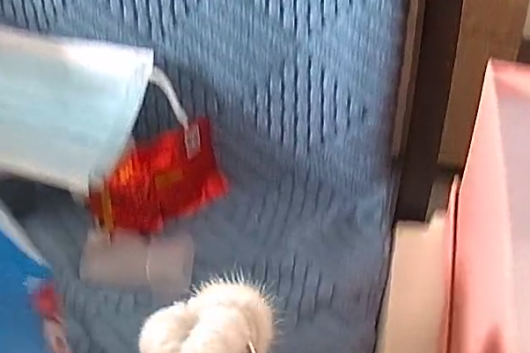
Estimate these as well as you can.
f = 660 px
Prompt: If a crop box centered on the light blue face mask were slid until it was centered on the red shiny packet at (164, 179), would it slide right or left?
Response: Right

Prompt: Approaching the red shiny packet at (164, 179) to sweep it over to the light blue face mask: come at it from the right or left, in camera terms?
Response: Right

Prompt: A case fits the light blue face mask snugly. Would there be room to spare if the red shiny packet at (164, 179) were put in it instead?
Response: Yes

